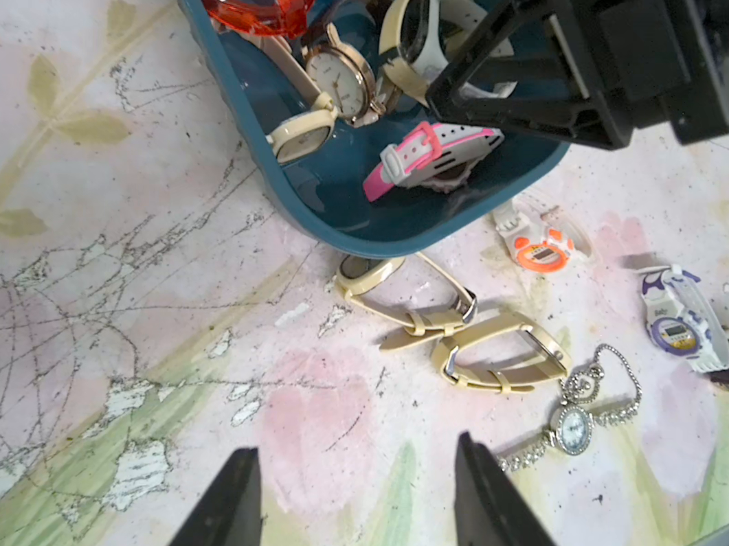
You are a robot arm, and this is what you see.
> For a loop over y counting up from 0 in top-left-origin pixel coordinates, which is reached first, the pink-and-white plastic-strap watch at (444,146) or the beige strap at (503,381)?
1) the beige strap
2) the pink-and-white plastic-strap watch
2
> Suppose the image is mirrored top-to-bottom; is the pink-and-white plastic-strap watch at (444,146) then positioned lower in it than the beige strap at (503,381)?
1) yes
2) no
1
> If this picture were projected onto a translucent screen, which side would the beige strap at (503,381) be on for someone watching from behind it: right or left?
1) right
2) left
2
